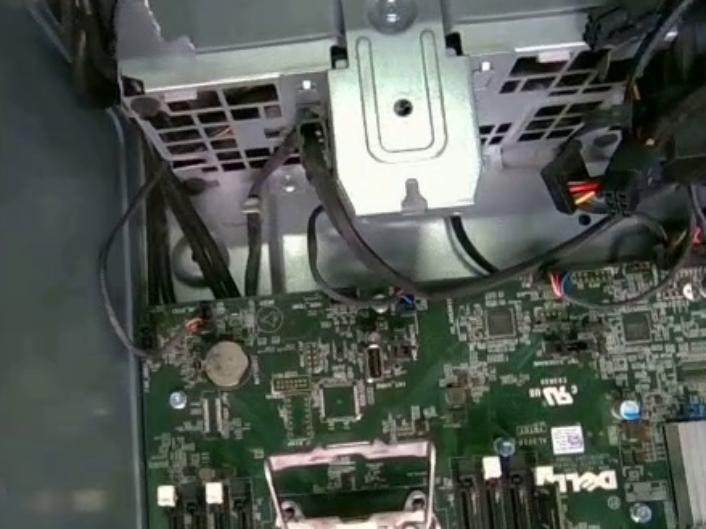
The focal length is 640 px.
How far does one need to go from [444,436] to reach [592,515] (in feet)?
0.231

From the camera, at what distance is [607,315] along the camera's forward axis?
0.954 ft

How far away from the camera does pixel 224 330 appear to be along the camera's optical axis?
0.279 meters

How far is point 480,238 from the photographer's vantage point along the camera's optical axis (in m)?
0.302

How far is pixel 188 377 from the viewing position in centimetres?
27.3

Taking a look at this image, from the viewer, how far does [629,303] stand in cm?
29.1

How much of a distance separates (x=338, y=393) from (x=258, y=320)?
0.048 metres

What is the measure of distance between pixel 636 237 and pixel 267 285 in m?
0.169

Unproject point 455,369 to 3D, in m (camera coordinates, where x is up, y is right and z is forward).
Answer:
(-0.046, 0.045, 0.283)

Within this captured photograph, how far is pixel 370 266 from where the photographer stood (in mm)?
247

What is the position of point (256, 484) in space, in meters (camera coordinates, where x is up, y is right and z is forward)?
(-0.096, -0.042, 0.268)

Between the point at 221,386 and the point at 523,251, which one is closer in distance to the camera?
the point at 221,386

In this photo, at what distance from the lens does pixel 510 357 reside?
11.25 inches

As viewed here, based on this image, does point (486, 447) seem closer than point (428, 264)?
Yes

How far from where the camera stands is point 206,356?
0.897ft

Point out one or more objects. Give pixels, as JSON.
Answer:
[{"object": "metal drive cage", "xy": [402, 100]}]
